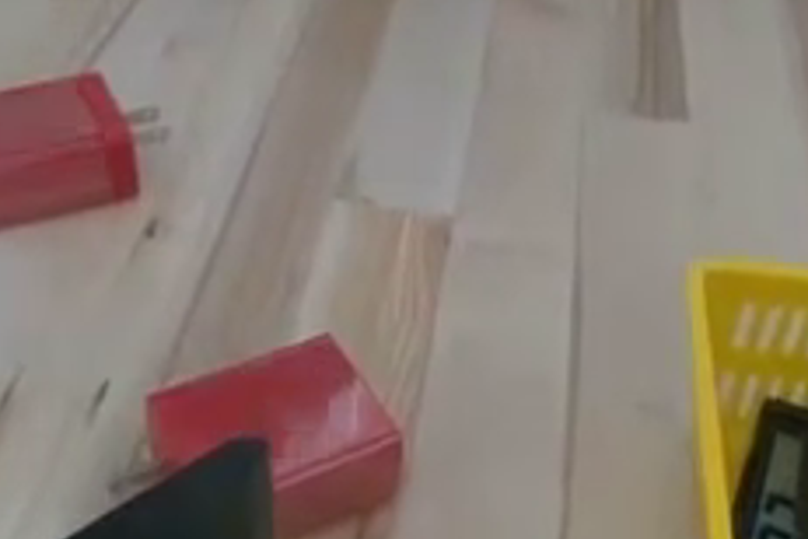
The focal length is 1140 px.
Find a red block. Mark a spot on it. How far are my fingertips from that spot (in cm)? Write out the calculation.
Where the fingertips would meet: at (553, 487), depth ≈ 11.0 cm
Red block: at (295, 400), depth ≈ 30.8 cm
Ahead = object depth − fingertip depth = 30.8 − 11.0 = 19.8 cm
Right of the fingertips ≈ -5.1 cm
Down from the fingertips ≈ 1.1 cm
Distance = √(ahead² + right² + down²) = √(19.8² + (-5.1)² + 1.1²) = 20.5 cm
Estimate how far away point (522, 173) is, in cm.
43.5
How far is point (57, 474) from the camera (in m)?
0.318
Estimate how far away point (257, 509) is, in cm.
9.7
